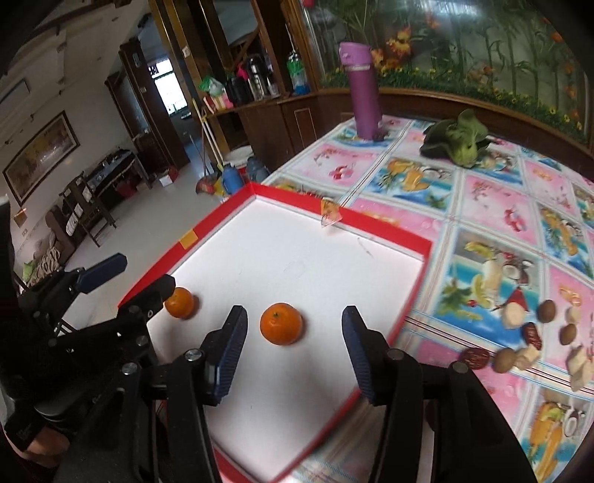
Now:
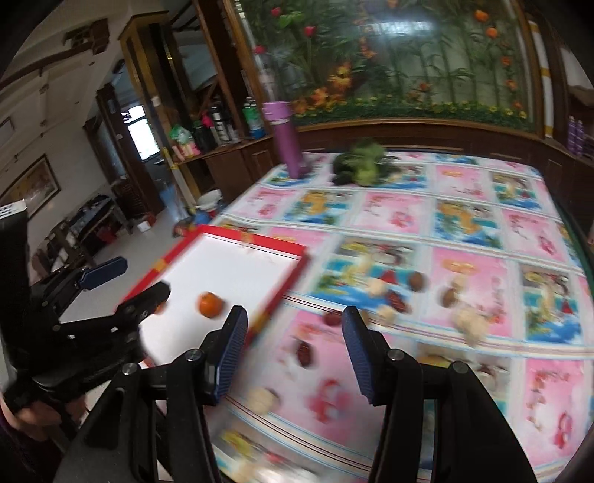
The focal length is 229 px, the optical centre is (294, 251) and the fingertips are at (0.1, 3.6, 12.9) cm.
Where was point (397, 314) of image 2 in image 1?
[538, 356]
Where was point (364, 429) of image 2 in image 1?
out of view
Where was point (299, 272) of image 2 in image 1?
[421, 280]
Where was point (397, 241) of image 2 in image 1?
[518, 250]
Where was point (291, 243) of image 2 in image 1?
[403, 231]
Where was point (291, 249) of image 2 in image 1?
[407, 241]
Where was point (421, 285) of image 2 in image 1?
[553, 317]
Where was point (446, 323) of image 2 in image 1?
[563, 364]
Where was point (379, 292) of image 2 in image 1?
[518, 323]
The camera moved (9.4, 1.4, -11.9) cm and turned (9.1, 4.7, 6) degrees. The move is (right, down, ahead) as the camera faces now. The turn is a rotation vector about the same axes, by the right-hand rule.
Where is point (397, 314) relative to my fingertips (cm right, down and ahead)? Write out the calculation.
Match in image 1: (538, 356)
Lens distortion: too large to triangulate
Depth: about 22.4 cm
Right of the camera: about 11.2 cm
Down from the camera: about 6.9 cm
Offset = (right, down, depth) - fingertips = (11.2, 6.9, 22.4) - (0.1, 3.6, 12.9) = (11.1, 3.3, 9.5) cm
Would the fingertips close on that exact spot? no
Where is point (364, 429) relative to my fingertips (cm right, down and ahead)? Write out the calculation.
Match in image 1: out of view, so can't triangulate
Depth: about 14.4 cm
Right of the camera: about 6.0 cm
Down from the camera: about 15.1 cm
Offset = (right, down, depth) - fingertips = (6.0, 15.1, 14.4) - (0.1, 3.6, 12.9) = (5.9, 11.5, 1.5) cm
Would the fingertips close on that exact spot? no
